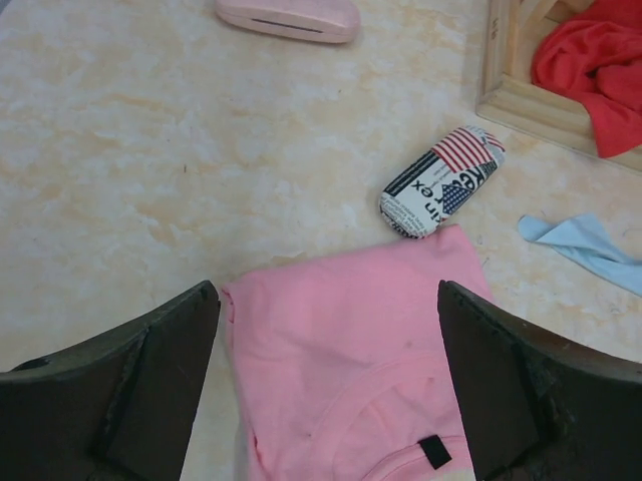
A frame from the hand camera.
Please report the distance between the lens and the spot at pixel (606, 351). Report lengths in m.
0.370 metres
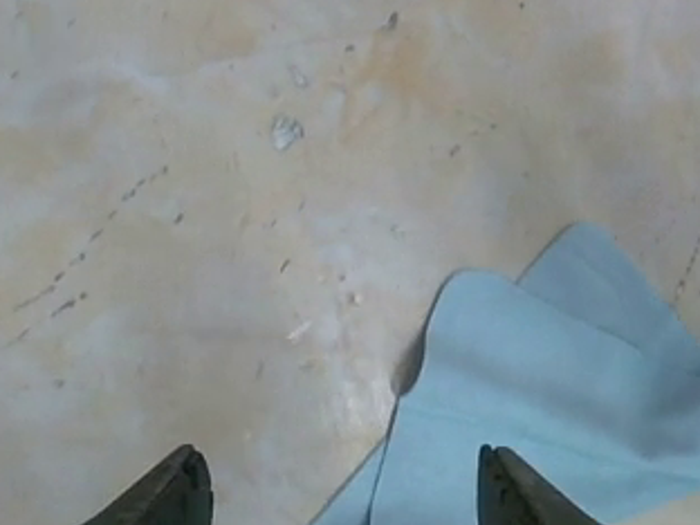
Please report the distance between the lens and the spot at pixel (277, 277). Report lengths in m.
0.222 metres
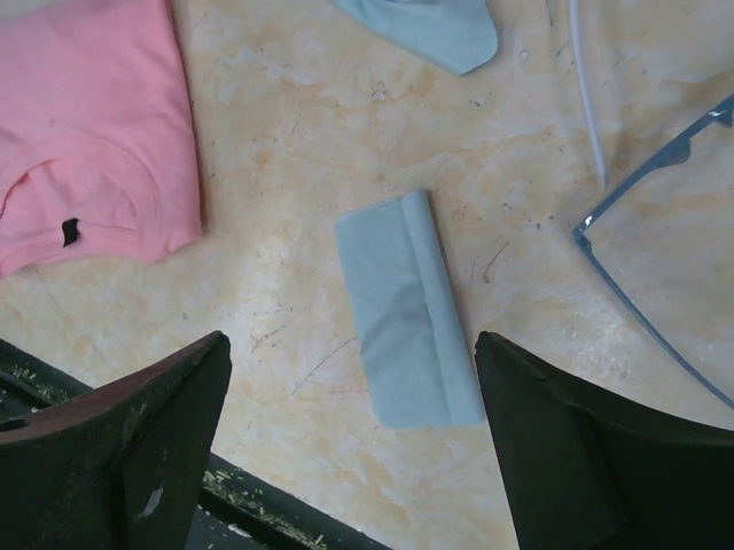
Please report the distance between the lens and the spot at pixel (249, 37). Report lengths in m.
0.296 metres
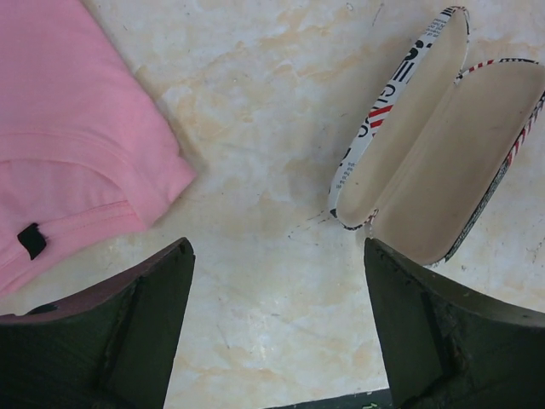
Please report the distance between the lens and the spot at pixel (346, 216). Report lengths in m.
0.228 metres
